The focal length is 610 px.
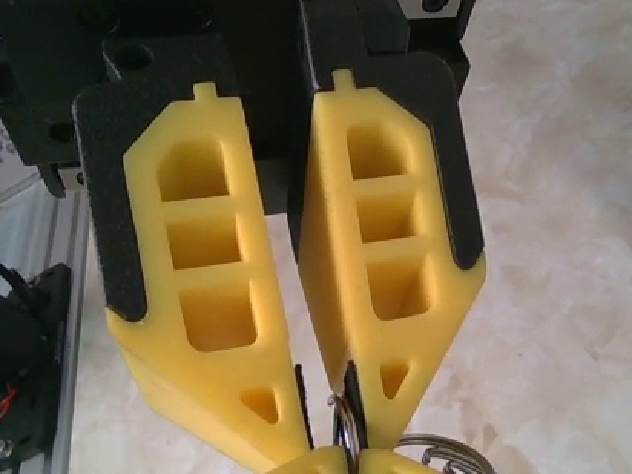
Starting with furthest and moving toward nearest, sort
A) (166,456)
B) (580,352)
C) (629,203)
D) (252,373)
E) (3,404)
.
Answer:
1. (3,404)
2. (166,456)
3. (629,203)
4. (580,352)
5. (252,373)

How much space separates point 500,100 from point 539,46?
0.066 m

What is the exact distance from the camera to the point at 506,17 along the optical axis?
1.756ft

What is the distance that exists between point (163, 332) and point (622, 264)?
315 mm

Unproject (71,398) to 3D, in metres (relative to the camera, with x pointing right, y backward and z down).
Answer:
(-0.190, -0.477, 0.126)

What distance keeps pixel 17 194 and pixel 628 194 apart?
674 mm

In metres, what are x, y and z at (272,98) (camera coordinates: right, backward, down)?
(-0.009, -0.128, -0.029)

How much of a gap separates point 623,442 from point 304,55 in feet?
0.855

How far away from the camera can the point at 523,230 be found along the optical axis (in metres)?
0.381

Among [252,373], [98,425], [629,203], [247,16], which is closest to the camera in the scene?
[252,373]

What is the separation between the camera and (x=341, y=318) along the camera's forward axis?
9.8 centimetres

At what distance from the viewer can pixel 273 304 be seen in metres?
0.094

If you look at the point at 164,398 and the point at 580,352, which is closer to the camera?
the point at 164,398

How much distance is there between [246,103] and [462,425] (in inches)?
9.79

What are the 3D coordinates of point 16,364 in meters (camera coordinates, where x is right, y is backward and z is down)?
(-0.239, -0.492, 0.102)

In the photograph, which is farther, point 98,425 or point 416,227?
point 98,425

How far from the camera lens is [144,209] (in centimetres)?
9.4

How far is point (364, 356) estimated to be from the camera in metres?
0.094

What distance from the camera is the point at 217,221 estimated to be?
9.6cm

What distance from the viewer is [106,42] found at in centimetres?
10.7

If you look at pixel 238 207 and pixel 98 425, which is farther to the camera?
pixel 98 425

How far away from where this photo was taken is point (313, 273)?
0.406 ft

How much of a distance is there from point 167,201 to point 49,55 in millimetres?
36
